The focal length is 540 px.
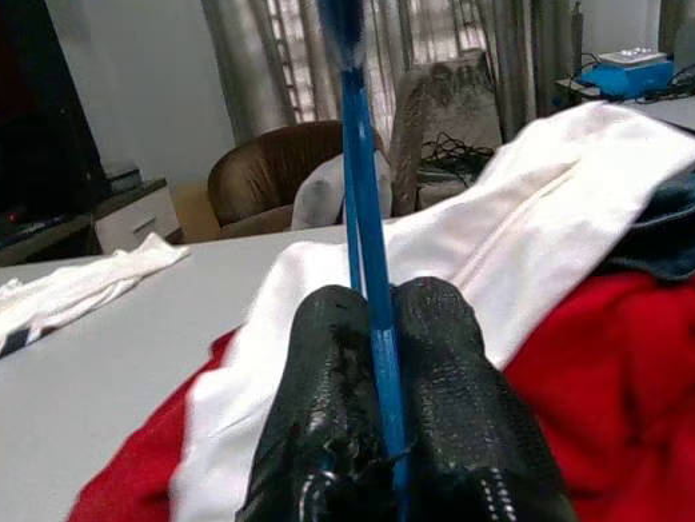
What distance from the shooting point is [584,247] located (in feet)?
0.920

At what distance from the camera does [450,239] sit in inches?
11.83

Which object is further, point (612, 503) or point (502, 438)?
point (612, 503)

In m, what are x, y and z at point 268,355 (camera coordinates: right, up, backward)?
(-0.043, -0.052, -0.294)

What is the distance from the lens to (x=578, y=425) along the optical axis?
0.251m

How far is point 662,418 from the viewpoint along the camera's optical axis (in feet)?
0.795

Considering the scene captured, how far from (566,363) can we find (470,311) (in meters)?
0.202

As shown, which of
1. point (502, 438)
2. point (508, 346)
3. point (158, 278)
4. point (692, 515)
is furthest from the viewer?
point (158, 278)

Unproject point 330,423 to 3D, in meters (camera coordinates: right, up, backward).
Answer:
(-0.002, -0.018, -0.060)

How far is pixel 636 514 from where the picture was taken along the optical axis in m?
0.227

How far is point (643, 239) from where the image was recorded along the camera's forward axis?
296 mm

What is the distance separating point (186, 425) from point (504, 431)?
0.265m

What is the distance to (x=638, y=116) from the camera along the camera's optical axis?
333mm

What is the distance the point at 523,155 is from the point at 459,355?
0.983 feet

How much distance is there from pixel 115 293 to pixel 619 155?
64.0 centimetres

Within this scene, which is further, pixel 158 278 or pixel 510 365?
pixel 158 278

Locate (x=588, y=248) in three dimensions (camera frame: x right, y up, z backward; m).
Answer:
(0.125, 0.006, -0.280)

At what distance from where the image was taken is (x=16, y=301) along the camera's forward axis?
76.7cm

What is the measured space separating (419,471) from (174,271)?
2.513 ft

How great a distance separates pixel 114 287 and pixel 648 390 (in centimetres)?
67.8

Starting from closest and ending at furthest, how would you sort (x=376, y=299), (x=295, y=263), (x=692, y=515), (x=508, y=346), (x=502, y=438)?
(x=502, y=438) → (x=376, y=299) → (x=692, y=515) → (x=508, y=346) → (x=295, y=263)

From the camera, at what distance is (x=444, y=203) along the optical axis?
0.322m

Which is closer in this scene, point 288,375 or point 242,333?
point 288,375
